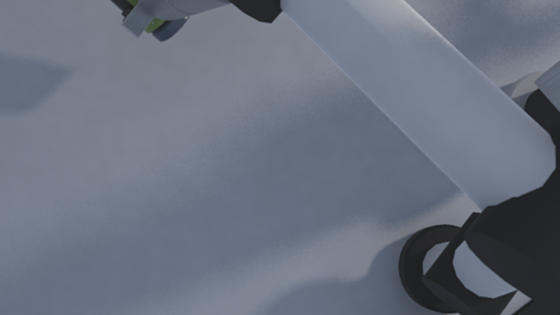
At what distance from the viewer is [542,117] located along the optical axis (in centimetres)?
72.8

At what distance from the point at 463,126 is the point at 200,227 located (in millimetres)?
464

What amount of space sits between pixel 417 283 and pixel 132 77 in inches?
18.28

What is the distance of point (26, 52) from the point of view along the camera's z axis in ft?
2.59

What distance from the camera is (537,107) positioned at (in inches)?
28.82

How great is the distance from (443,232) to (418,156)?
0.366ft

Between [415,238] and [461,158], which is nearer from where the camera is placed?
[461,158]

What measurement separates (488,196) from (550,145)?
0.160ft

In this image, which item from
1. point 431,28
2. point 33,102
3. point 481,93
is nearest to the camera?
point 481,93

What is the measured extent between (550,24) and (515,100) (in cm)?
14.8

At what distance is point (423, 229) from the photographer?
74.6 centimetres

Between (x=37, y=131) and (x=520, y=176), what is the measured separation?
63.3 cm

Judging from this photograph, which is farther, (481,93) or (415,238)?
(415,238)

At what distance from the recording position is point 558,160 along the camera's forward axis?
35.3 cm

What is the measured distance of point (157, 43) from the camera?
0.80 metres

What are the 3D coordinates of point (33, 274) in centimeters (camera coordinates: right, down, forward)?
(-31.6, 15.0, 73.8)

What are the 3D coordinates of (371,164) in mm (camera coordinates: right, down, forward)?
(123, 10, 781)

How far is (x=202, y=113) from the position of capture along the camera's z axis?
30.88 inches

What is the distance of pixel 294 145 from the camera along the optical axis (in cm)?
78.1

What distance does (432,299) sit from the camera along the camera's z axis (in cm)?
71.8

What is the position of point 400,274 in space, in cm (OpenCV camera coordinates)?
(15.6, 15.2, 74.8)

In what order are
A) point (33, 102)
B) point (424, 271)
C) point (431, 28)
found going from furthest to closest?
point (33, 102) > point (424, 271) > point (431, 28)
